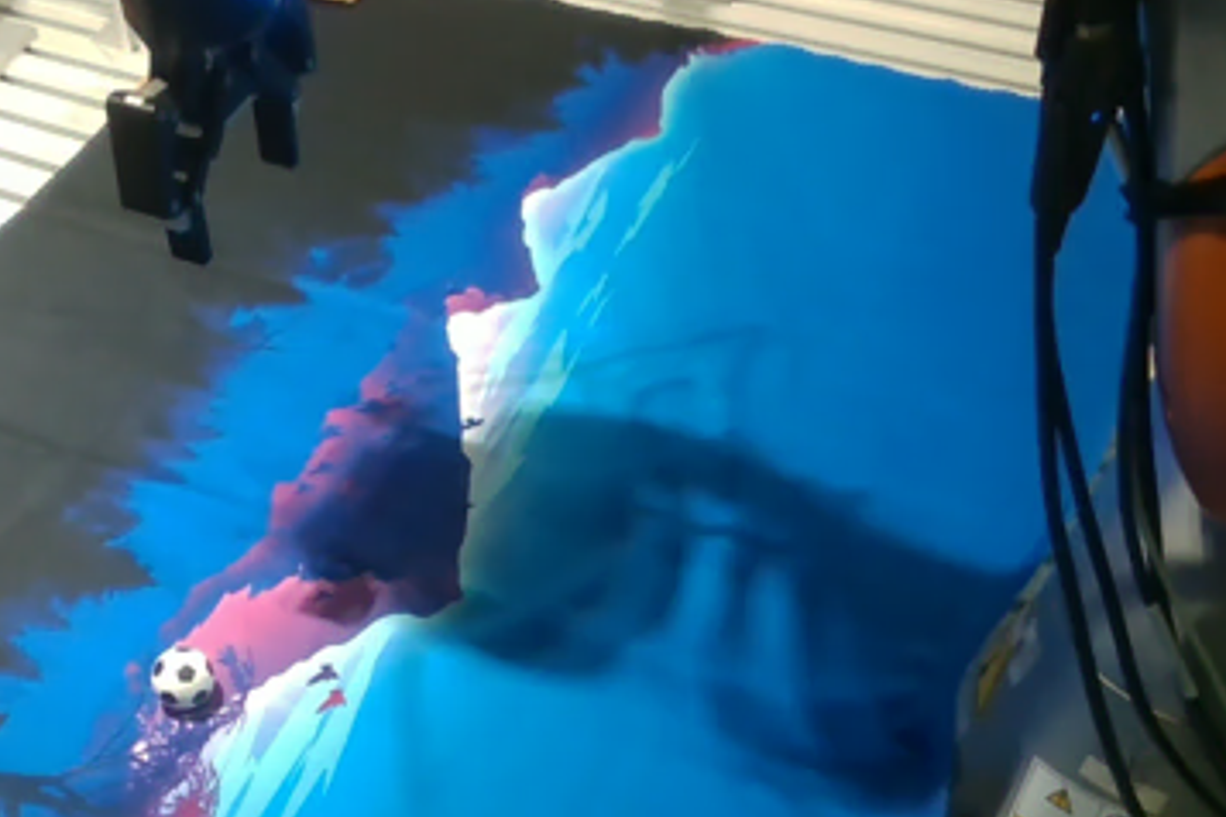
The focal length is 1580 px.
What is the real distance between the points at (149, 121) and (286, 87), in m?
0.119
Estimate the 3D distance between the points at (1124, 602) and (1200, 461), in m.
0.171
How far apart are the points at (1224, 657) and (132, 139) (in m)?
0.525
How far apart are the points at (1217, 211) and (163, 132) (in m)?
0.449
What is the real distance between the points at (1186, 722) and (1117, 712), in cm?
2.8
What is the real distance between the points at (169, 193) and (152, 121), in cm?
4.0
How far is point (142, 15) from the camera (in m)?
0.718
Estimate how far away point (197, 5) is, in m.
0.705
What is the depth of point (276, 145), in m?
0.850
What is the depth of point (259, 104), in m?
0.834
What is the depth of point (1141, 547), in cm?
66.9
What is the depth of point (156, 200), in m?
0.747
